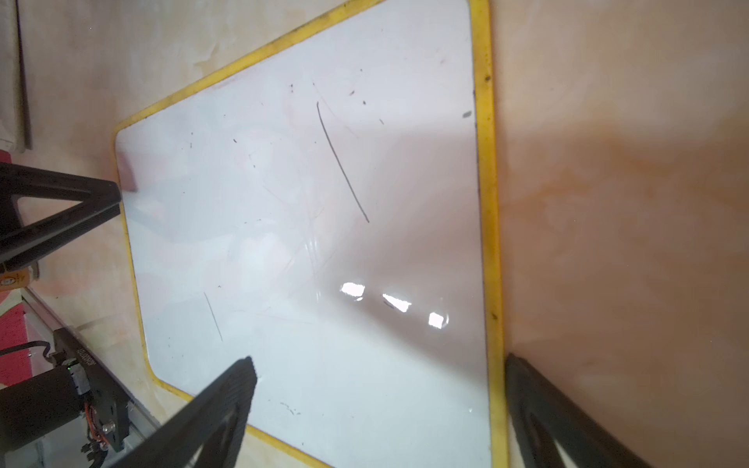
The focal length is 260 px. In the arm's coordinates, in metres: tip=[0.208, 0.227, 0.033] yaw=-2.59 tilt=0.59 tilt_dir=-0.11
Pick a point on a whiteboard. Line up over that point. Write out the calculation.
Whiteboard: at (305, 239)
Spot straight below the gripper: (403, 343)
Offset right in the image: about -0.054 m
Offset up in the image: about 0.040 m
Image right, in the arm's axes = (cos(yaw), sin(yaw)) = (cos(-2.59), sin(-2.59)) = (-0.852, -0.524)
Image up, in the arm's axes = (-sin(yaw), cos(yaw)) = (0.524, -0.852)
Move = offset right * image right + offset up * image up = -0.054 * (-0.852, -0.524) + 0.040 * (0.524, -0.852) = (0.067, -0.006) m
Target = tip + move = (0.208, 0.227) + (0.067, -0.006) = (0.275, 0.221) m
Distance to move = sqrt(0.067^2 + (-0.006)^2) = 0.067 m
Lined up to begin with (within 0.02 m)? 0.067 >= 0.02, so no
